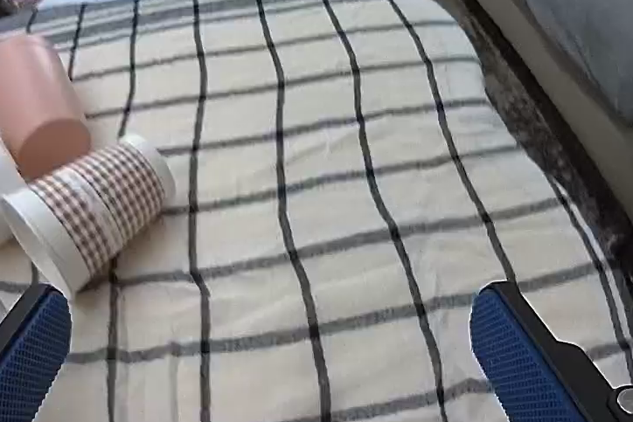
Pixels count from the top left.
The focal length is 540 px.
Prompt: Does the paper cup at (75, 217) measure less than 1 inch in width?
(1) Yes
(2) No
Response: (2)

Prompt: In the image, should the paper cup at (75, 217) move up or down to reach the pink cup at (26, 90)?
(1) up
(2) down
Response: (1)

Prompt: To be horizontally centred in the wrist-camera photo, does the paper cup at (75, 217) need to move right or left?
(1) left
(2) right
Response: (2)

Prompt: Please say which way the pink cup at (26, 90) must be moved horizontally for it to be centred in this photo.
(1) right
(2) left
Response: (1)

